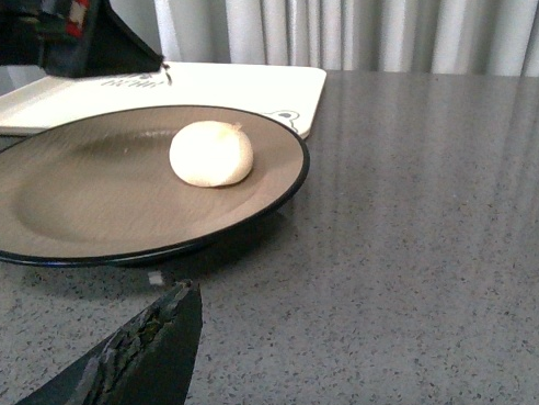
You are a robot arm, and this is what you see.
[request] What is the current distance between the fingertips and the plate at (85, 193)? Round it.
[reply] around 11 inches
